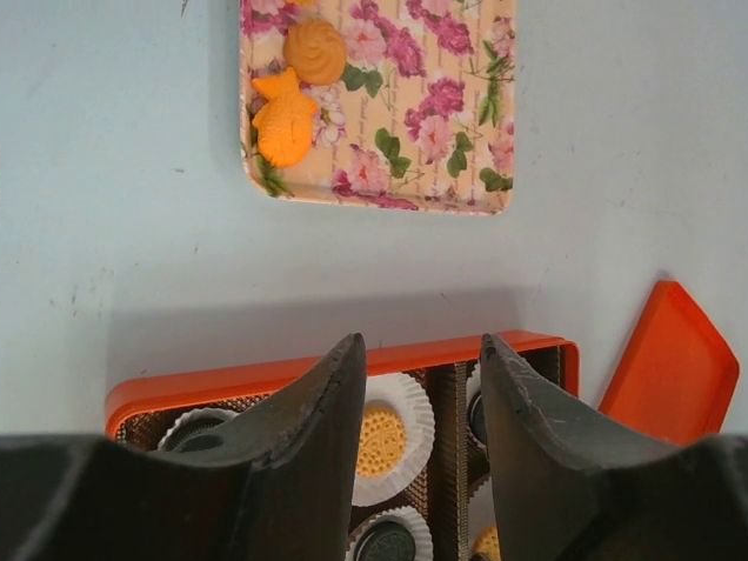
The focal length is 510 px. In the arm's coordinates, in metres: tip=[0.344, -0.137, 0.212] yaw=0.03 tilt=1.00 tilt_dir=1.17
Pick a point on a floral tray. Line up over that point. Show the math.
Floral tray: at (432, 118)
Going straight down, the gripper lands at: (249, 310)
Gap right in the picture ≈ 0.133 m
Gap up in the picture ≈ 0.141 m
Picture right, in the arm's axes = (cos(yaw), sin(yaw)) = (cos(0.03), sin(0.03)) = (1.000, 0.030)
Picture up, in the arm's axes = (-sin(yaw), cos(yaw)) = (-0.030, 1.000)
Move = gap right · picture right + gap up · picture up = 0.133 · (1.000, 0.030) + 0.141 · (-0.030, 1.000) = (0.129, 0.145) m
New position = tip + move = (0.344, -0.137) + (0.129, 0.145) = (0.473, 0.008) m
Length of the move = √(0.129² + 0.145²) = 0.194 m
Lined up before the move (within 0.02 m)? 0.194 ≥ 0.02, so no
